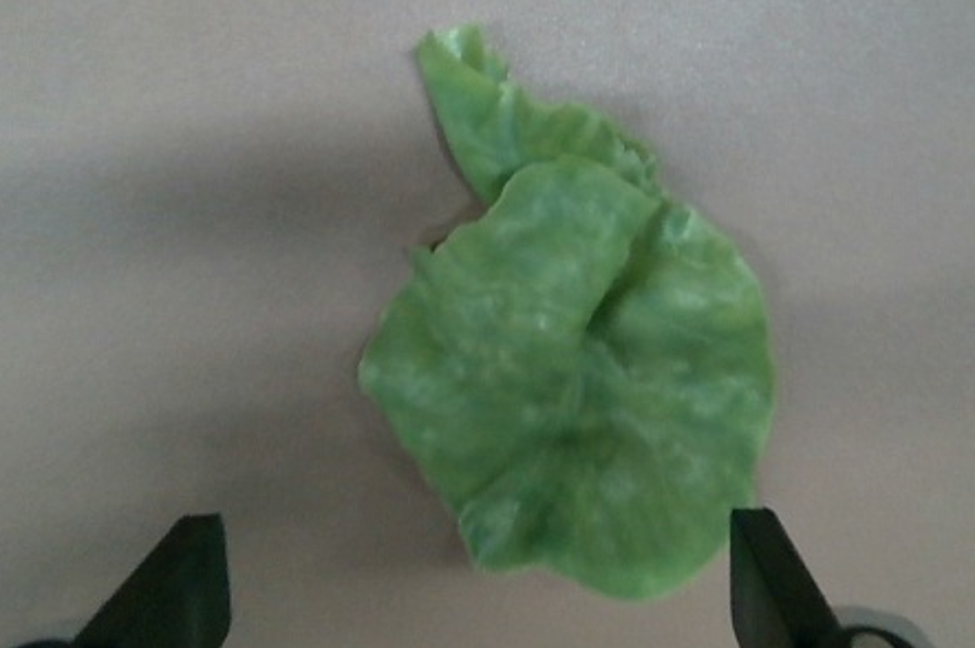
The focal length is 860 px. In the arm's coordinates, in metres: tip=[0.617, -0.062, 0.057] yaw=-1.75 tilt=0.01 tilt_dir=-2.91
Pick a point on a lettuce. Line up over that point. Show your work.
Lettuce: pixel (576, 384)
Going straight down, the gripper lands at: (489, 440)
Offset right in the picture ≈ 0.021 m
Offset up in the picture ≈ 0.013 m
Picture right, in the arm's axes = (cos(yaw), sin(yaw)) = (cos(-1.75), sin(-1.75)) = (-0.178, -0.984)
Picture up, in the arm's axes = (-sin(yaw), cos(yaw)) = (0.984, -0.178)
Move = offset right × picture right + offset up × picture up = 0.021 × (-0.178, -0.984) + 0.013 × (0.984, -0.178) = (0.009, -0.023) m
Target = tip + move = (0.617, -0.062) + (0.009, -0.023) = (0.626, -0.085) m
Distance to move = √(0.009² + (-0.023)²) = 0.025 m
Lined up before the move (within 0.02 m)? 0.025 ≥ 0.02, so no
